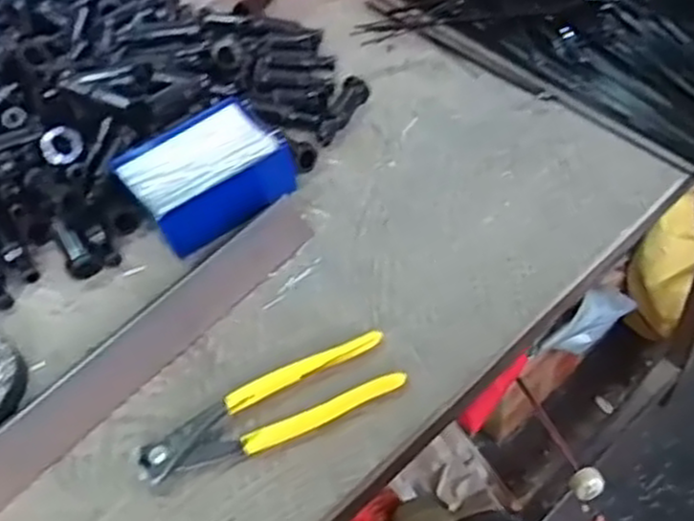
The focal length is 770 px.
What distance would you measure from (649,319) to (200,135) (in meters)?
0.88

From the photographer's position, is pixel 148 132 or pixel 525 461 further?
pixel 525 461

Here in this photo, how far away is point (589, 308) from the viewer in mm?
1110

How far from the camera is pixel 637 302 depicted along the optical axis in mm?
1212

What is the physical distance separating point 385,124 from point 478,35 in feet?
0.44

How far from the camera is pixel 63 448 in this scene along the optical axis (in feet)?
1.66

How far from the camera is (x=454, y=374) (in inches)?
19.50

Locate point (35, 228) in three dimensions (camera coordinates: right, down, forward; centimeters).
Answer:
(-22.9, -2.3, 61.6)

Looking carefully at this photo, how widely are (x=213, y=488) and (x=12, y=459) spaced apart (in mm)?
126

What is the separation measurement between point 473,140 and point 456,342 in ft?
0.67

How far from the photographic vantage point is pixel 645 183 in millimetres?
577

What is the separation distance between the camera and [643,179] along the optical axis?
57.8 centimetres

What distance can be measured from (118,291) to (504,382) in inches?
22.00

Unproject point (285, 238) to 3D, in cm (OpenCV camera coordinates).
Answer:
(-4.4, -1.5, 58.3)

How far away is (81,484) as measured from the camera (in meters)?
0.48

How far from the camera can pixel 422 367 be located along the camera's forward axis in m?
0.50

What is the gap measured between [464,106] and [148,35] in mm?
277

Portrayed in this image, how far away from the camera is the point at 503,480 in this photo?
126.2 cm

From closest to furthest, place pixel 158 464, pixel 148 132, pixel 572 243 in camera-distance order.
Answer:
pixel 158 464 < pixel 572 243 < pixel 148 132

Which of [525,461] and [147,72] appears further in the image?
[525,461]

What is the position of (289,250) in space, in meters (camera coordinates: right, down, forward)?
(-0.040, -0.007, 0.577)

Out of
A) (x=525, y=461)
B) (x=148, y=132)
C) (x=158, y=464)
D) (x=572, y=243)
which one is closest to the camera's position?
(x=158, y=464)

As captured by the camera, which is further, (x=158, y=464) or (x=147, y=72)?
(x=147, y=72)
